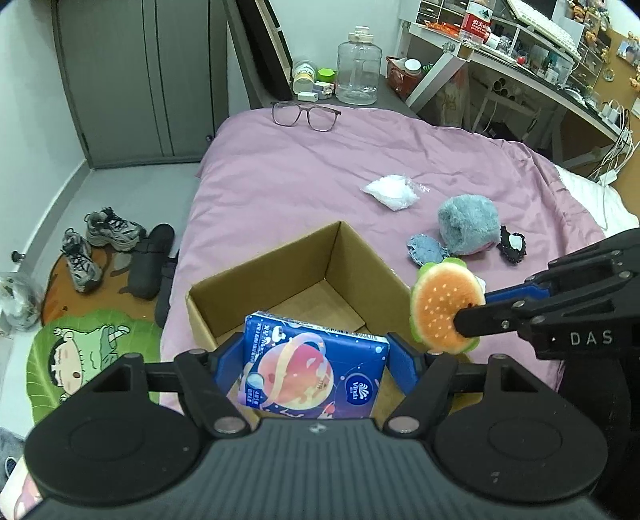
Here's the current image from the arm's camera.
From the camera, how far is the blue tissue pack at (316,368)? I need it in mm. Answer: I'd say 134 millimeters.
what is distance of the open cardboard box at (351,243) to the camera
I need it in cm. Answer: It's 27.7 centimeters away.
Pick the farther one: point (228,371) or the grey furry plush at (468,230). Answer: The grey furry plush at (468,230) sits farther back.
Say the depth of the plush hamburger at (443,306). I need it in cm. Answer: The camera is 17.3 centimeters from the plush hamburger at (443,306).
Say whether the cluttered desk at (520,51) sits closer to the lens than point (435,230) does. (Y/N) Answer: N
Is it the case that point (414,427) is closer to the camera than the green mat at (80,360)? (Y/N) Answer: Y
